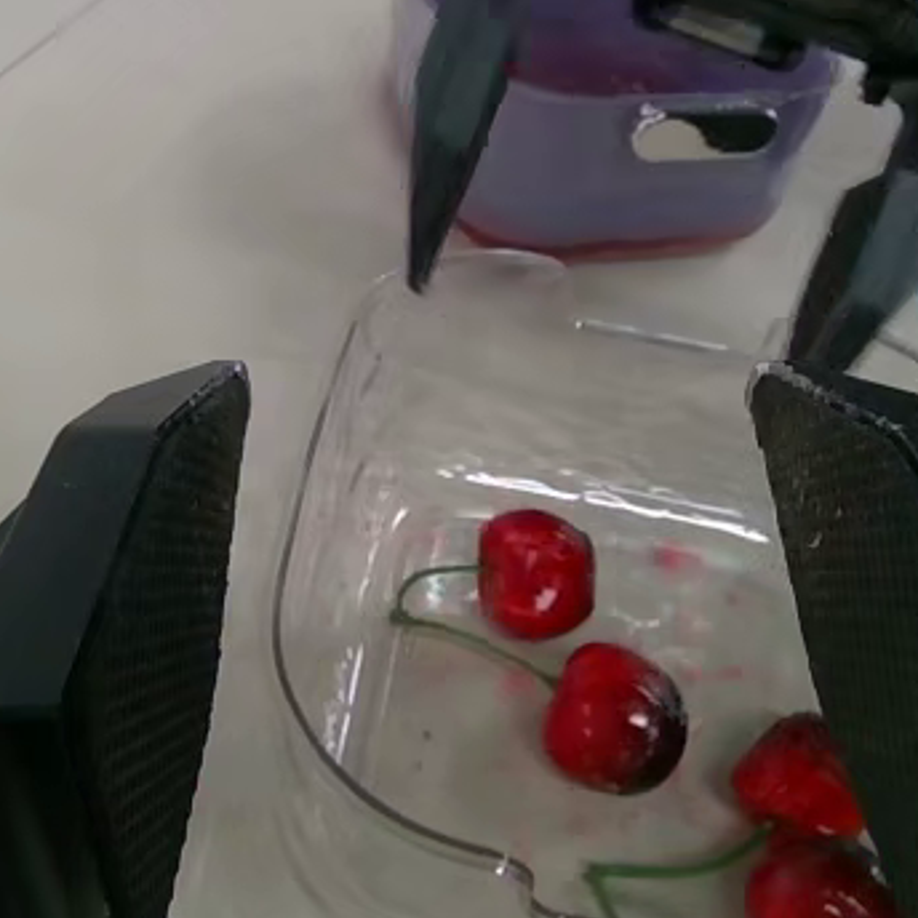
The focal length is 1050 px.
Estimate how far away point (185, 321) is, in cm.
33.7
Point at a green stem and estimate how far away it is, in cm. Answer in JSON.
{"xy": [406, 617], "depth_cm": 26.5}
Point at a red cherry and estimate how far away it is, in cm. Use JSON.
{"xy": [612, 719], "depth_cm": 22.8}
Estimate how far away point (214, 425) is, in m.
0.089
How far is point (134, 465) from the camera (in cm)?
7.3
